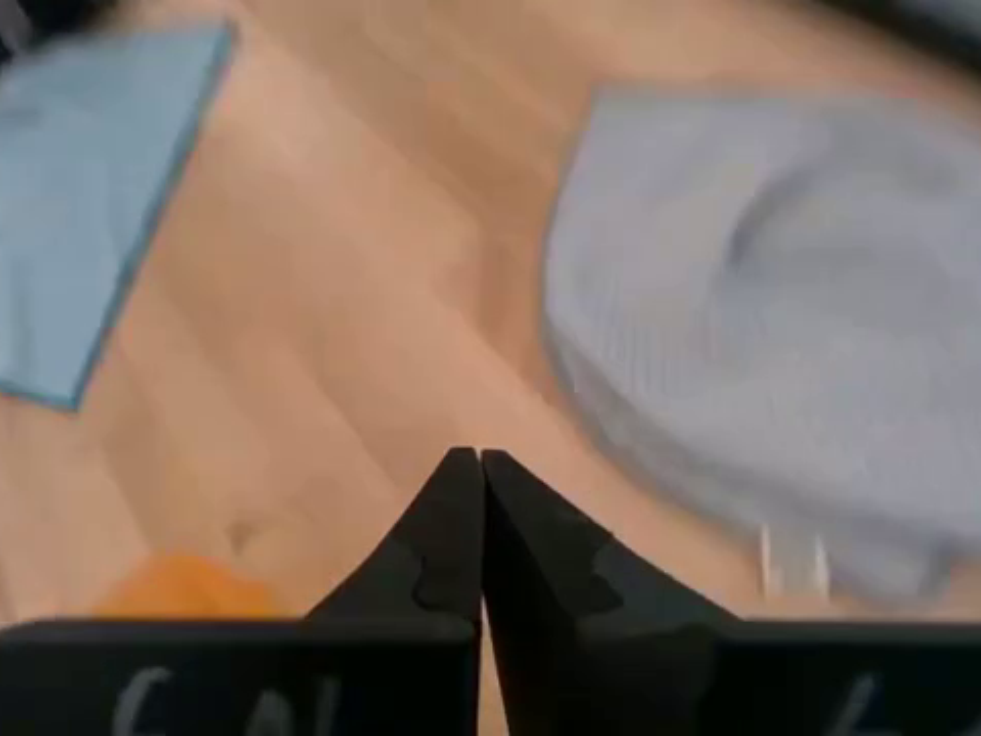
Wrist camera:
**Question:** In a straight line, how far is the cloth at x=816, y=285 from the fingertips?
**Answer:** 27.1 cm

